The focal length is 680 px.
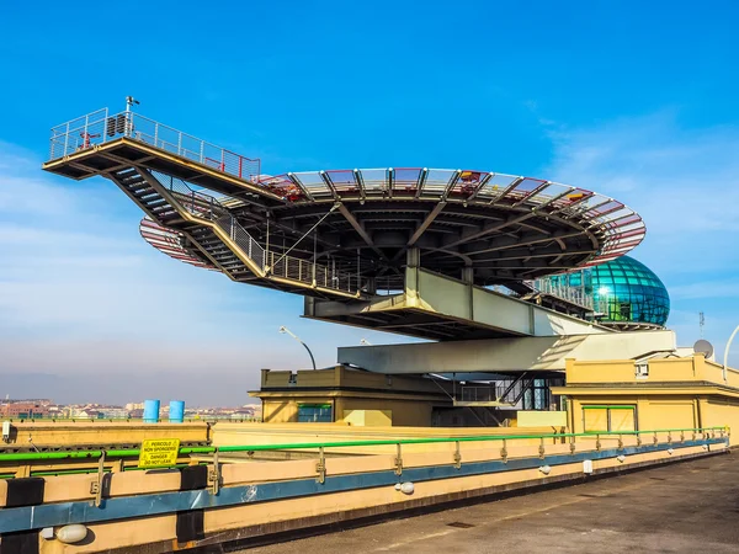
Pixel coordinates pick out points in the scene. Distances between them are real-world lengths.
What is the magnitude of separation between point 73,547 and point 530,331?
5759 centimetres

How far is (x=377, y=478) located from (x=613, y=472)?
13491 millimetres

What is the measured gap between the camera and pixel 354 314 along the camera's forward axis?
51781 mm

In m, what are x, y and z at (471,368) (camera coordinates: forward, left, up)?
(66.94, -10.08, -9.10)

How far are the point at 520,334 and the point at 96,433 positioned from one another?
37.0m

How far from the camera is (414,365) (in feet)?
228

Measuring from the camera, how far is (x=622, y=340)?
60531 mm

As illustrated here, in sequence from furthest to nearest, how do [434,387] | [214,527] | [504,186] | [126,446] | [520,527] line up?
1. [434,387]
2. [126,446]
3. [504,186]
4. [520,527]
5. [214,527]

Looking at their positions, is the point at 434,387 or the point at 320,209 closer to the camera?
the point at 320,209

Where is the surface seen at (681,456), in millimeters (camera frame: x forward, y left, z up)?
(32438, -15002, -8611)

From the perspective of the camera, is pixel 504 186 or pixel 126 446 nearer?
pixel 504 186

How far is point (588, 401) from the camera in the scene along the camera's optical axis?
47750 mm

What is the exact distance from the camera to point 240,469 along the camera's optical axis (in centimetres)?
1154

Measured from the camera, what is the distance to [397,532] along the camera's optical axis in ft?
40.6

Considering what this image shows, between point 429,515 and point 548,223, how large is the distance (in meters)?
36.0

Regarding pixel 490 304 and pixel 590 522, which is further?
pixel 490 304

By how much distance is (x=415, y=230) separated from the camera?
4722 centimetres

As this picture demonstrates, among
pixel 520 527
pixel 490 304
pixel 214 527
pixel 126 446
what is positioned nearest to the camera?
pixel 214 527

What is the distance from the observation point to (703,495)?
18.5m

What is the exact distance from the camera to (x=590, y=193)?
3975 centimetres

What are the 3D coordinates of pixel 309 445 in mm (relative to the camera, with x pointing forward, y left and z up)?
(11773, 1042, -2932)

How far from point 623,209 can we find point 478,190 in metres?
10.7

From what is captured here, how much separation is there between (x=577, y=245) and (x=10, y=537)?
49.9 m
